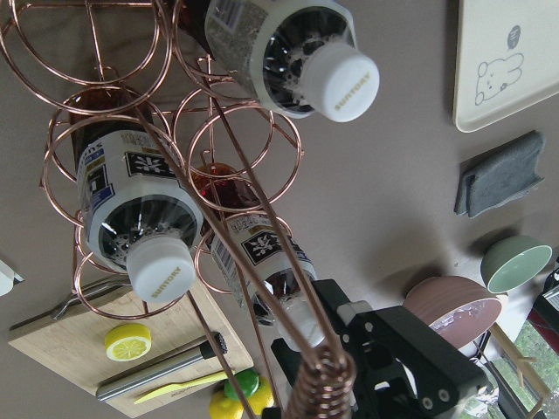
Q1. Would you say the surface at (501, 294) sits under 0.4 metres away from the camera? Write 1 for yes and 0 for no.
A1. 0

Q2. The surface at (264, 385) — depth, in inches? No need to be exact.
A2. Roughly 31 inches.

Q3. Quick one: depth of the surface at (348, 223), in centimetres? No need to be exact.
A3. Around 58 centimetres.

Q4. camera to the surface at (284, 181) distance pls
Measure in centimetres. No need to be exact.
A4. Somewhere near 49 centimetres.

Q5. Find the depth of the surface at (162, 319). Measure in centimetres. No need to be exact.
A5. It's about 56 centimetres away.

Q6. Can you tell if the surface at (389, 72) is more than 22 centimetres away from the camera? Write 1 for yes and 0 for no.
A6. 1

